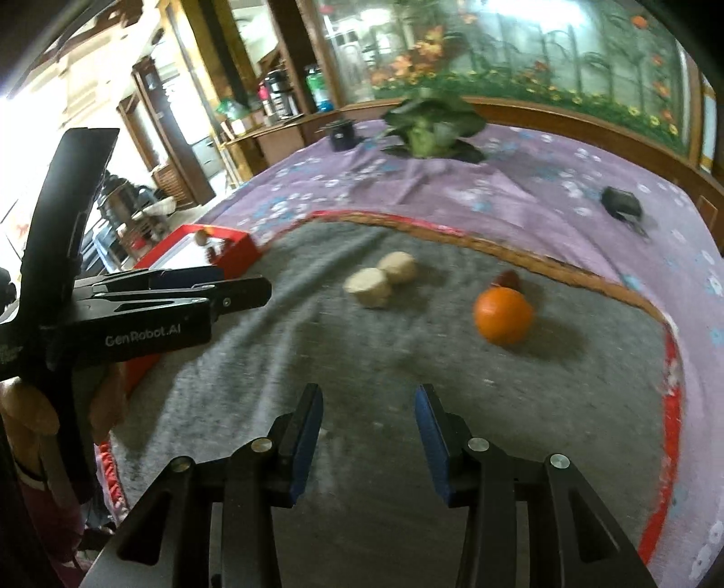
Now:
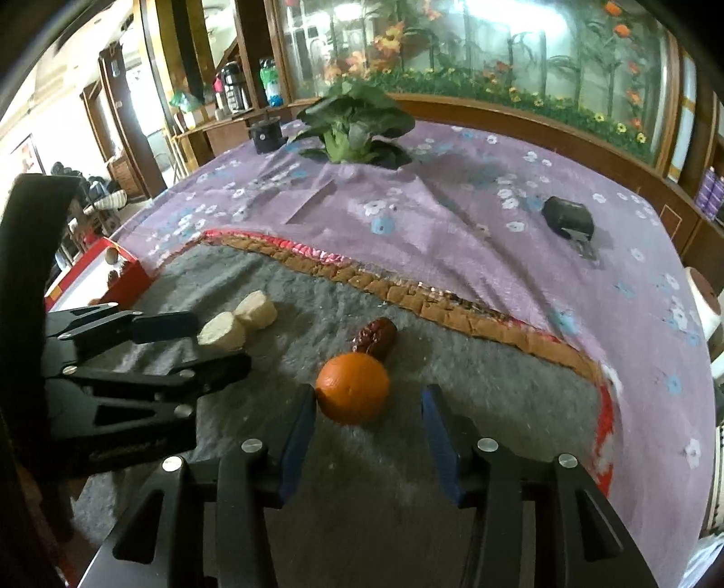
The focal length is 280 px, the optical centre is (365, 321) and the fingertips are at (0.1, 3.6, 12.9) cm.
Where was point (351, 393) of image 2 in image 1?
[507, 319]
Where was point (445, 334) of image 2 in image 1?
[553, 284]
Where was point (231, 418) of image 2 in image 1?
[389, 353]
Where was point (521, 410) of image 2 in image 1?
[611, 337]
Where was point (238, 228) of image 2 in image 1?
[349, 209]
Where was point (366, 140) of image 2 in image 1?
[453, 138]
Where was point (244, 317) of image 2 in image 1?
[390, 271]
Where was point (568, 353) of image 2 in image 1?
[638, 298]
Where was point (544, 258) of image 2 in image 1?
[608, 236]
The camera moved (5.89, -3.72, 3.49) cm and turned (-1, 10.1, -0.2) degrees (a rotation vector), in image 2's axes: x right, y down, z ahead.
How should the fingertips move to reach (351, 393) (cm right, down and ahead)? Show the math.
Same point in image 1: (507, 319)
Lens distortion: too large to triangulate
Depth ≈ 11.3 cm
Right of the camera = (x - centre x) × depth / focal length = (351 - 365) × 11.3 / 280 = -0.6 cm
Down from the camera = (y - centre y) × depth / focal length = (393 - 321) × 11.3 / 280 = 2.9 cm
Offset = (right, down, depth) - fingertips = (-0.6, 2.9, 11.3) - (0.1, 3.6, 12.9) = (-0.7, -0.7, -1.6) cm
Is that point where the fingertips would close? maybe
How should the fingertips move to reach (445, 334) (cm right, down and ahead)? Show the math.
Same point in image 1: (553, 284)
Lens distortion: too large to triangulate
Depth ≈ 15.5 cm
Right of the camera ≈ 4.6 cm
Down from the camera ≈ 0.7 cm
Offset = (right, down, depth) - fingertips = (4.6, 0.7, 15.5) - (0.1, 3.6, 12.9) = (4.5, -2.9, 2.6) cm
Is that point where the fingertips would close? no
